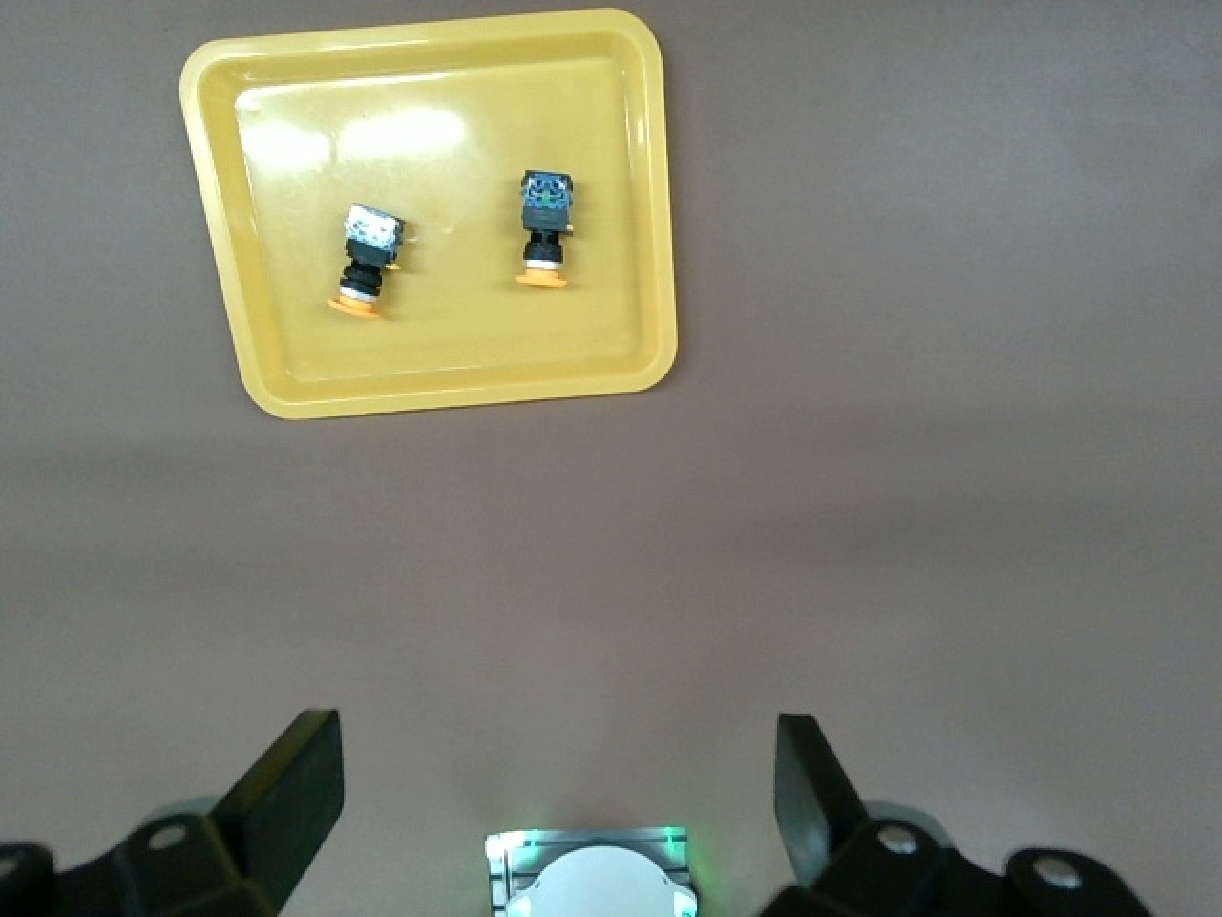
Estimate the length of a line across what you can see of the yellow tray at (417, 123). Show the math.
Real size ≈ 33.4 cm
Opposite edges: (210, 233), (666, 196)
Apparent size = sqrt((666 - 210)^2 + (233 - 196)^2) = 457 px
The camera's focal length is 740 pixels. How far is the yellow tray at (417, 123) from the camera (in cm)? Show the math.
Distance = focal length * real size / apparent size = 740 * 33.4 / 457 = 54.1 cm
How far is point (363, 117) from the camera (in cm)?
53.9
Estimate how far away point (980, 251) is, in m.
0.57
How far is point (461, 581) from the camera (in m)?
0.64
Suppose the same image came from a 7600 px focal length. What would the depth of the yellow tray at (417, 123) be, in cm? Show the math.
Distance = focal length * real size / apparent size = 7600 * 33.4 / 457 = 555.4 cm
